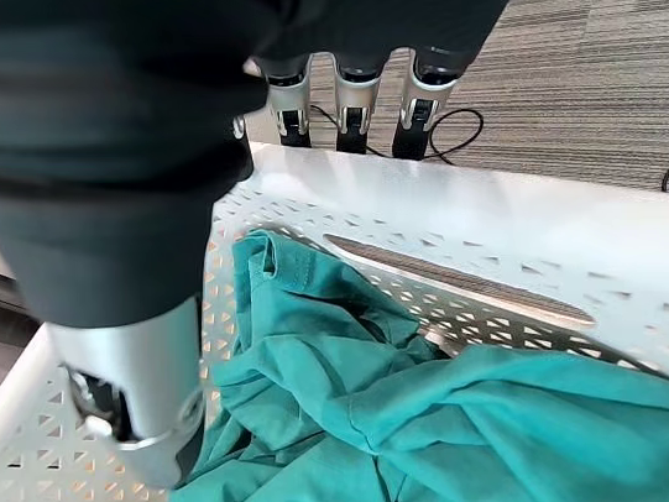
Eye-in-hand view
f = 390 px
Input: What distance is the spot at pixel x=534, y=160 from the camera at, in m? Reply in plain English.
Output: From the viewpoint of this photo, the spot at pixel x=534, y=160 is 0.713 m away.
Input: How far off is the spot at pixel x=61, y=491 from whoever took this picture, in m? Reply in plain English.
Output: The spot at pixel x=61, y=491 lies at roughly 0.204 m from the camera.
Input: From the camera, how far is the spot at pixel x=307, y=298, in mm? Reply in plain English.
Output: The distance between the lens and the spot at pixel x=307, y=298 is 210 mm.
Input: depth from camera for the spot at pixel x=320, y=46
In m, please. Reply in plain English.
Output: The spot at pixel x=320, y=46 sits 0.077 m from the camera.
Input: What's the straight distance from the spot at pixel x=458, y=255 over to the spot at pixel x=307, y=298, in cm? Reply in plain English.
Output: The spot at pixel x=458, y=255 and the spot at pixel x=307, y=298 sit about 10.1 cm from each other.
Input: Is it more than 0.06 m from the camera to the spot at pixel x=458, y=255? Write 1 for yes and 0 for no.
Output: 1
